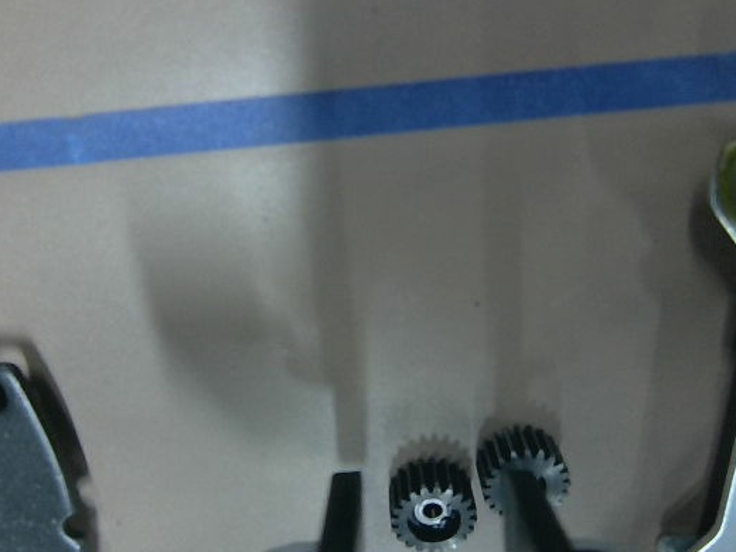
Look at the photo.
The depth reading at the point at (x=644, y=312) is 0.147 meters.
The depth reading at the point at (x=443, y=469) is 0.160 meters.
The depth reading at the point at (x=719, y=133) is 0.132 meters.
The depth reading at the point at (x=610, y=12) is 0.124 meters.
